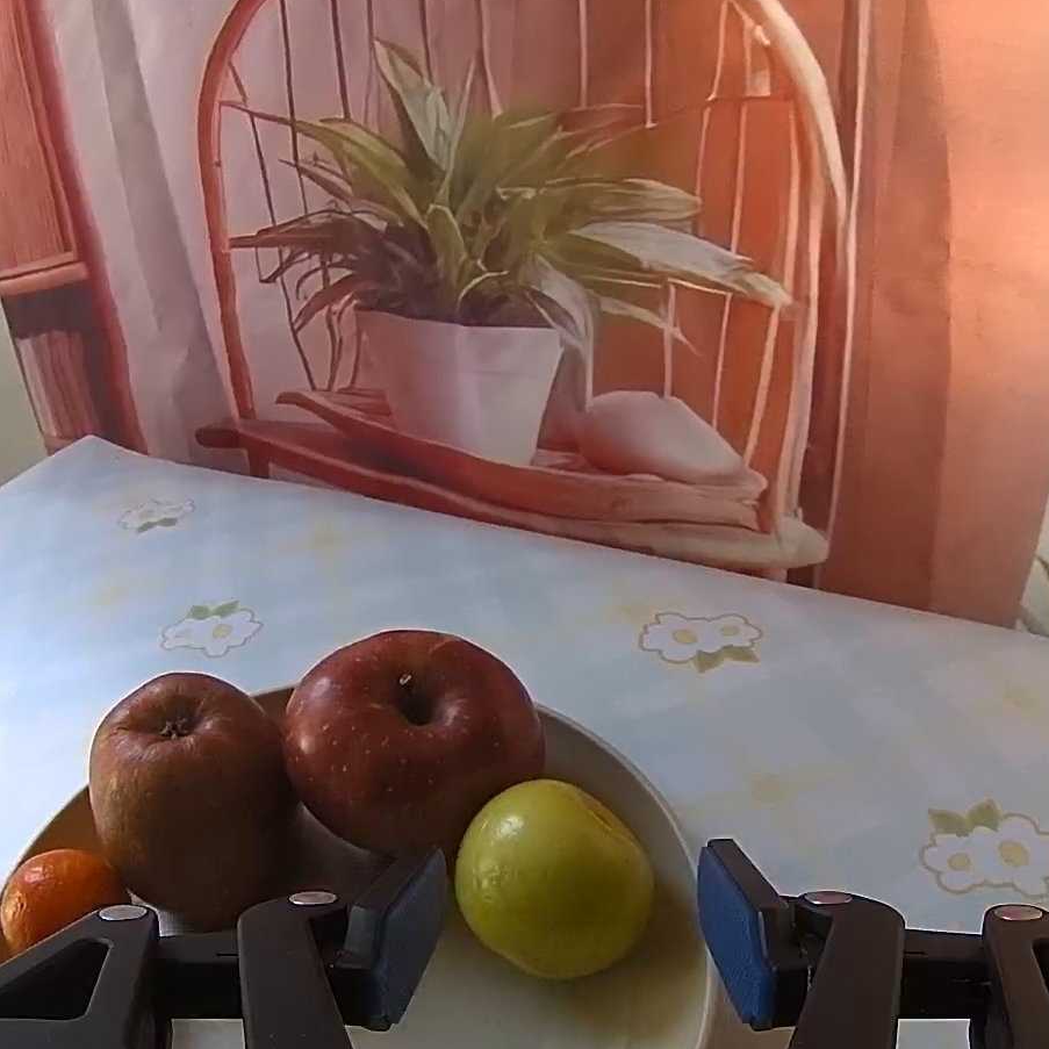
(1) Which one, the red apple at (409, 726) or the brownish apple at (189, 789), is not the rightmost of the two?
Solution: the brownish apple
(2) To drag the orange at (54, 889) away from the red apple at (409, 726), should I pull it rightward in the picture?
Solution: no
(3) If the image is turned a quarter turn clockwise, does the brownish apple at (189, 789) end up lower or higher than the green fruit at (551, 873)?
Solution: higher
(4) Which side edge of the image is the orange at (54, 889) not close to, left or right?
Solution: right
